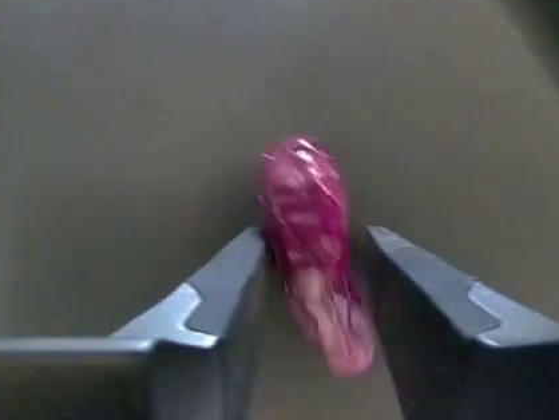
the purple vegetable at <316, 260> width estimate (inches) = 0.7
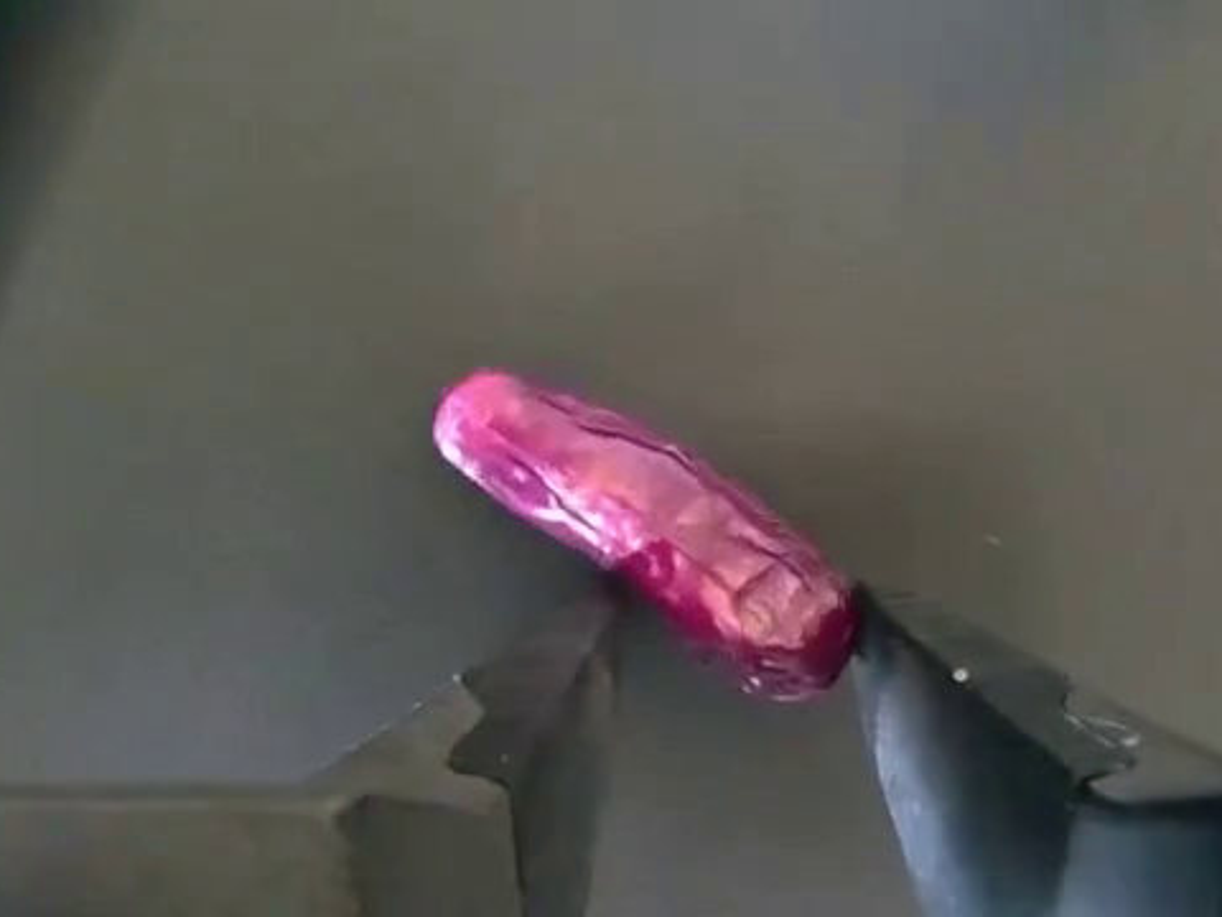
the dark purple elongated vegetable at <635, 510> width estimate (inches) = 0.6
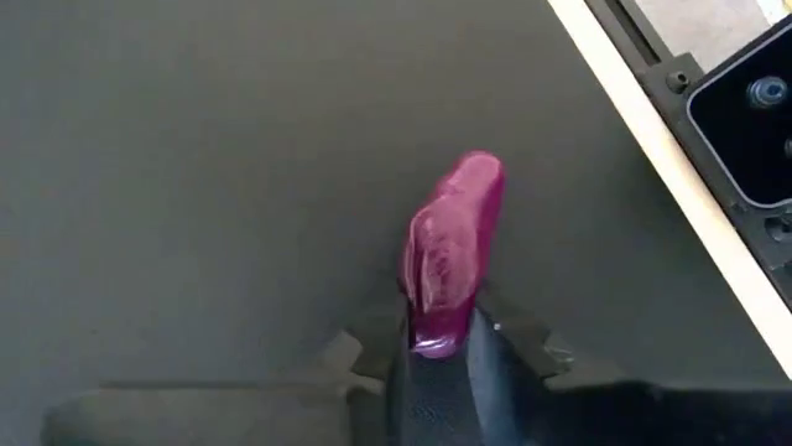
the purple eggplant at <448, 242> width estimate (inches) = 0.8
